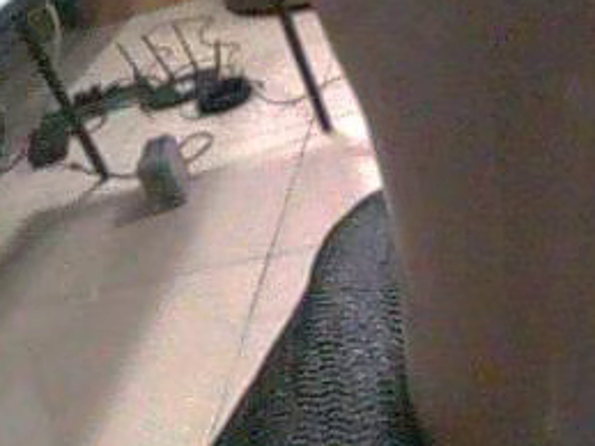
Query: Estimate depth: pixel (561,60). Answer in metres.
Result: Around 0.059 metres.
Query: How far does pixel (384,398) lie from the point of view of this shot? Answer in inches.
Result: Depth: 2.5 inches.
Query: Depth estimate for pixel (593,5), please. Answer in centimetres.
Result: About 5.7 centimetres.
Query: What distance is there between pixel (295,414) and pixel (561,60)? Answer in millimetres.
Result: About 30 millimetres.
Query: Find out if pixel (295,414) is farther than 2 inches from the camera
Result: yes
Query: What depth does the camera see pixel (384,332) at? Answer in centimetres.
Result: Depth: 7.1 centimetres.
